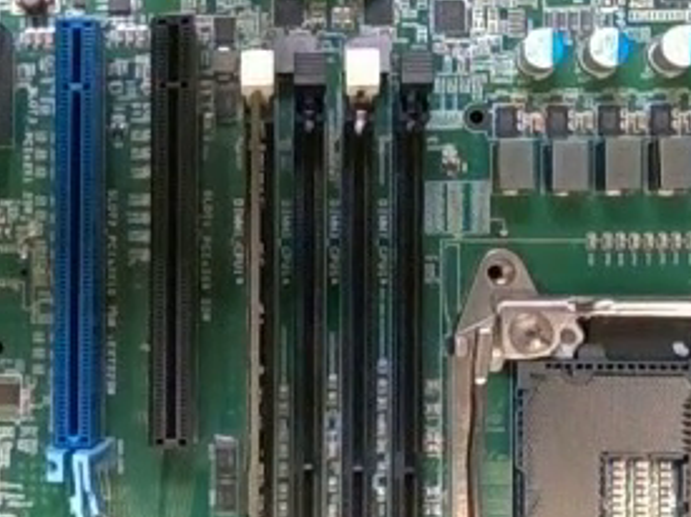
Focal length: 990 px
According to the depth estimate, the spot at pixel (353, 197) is 21.1 cm from the camera.
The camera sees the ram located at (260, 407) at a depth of 20.9 cm.
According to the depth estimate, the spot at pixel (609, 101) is 21.7 cm from the camera.
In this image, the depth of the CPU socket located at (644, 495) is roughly 21.5 cm.
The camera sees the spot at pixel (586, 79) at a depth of 21.7 cm.
